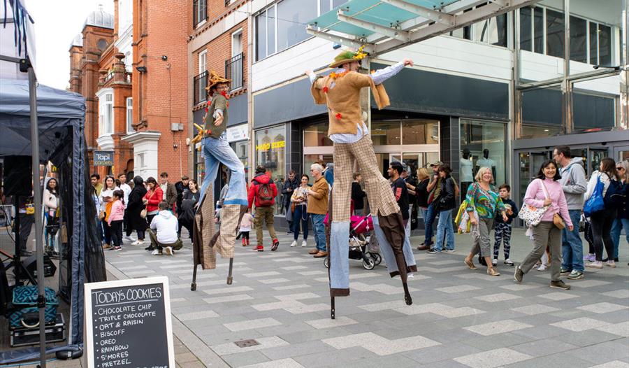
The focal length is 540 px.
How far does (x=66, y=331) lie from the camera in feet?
16.8

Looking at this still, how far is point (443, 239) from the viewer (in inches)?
436

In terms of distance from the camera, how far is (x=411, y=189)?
10.9m

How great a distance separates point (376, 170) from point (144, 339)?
9.10 feet

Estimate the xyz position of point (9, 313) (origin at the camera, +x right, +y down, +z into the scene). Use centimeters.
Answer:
(-280, 118, 492)

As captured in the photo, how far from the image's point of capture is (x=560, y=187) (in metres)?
7.05

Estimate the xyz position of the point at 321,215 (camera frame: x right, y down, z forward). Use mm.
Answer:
(141, 612, 10336)

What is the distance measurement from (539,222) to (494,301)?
1.33 meters

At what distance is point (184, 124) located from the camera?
23500 mm

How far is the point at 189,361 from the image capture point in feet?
13.8

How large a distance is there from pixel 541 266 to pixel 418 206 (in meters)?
3.68

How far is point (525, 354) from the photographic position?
4.28m

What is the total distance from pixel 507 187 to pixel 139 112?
19.1 meters

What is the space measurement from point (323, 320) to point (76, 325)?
2249 mm

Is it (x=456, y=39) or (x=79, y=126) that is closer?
(x=79, y=126)

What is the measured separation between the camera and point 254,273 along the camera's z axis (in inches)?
326

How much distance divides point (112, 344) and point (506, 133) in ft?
47.7

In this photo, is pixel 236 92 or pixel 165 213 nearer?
pixel 165 213

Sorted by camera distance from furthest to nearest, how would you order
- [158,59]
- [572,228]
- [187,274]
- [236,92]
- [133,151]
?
[133,151] → [158,59] → [236,92] → [187,274] → [572,228]

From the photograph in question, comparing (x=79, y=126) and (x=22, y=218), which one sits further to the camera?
(x=22, y=218)

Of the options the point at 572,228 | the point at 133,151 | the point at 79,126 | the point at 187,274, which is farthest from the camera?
the point at 133,151

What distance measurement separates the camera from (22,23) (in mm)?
3395

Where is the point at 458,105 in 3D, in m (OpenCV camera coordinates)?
(3.88, -2.11, 14.52)
